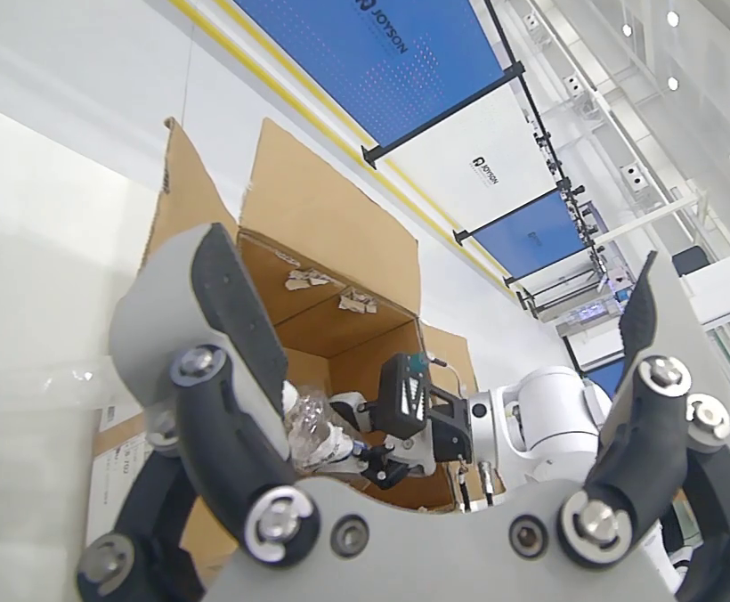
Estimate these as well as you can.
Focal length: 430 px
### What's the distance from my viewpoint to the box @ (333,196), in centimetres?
49.1 centimetres.

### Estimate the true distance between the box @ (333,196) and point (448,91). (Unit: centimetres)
227.2 centimetres.

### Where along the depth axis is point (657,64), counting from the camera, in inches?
286.0 inches.

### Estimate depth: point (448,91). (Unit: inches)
93.8 inches.

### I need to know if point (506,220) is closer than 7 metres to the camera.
Yes.

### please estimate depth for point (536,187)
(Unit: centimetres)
332.4 centimetres.

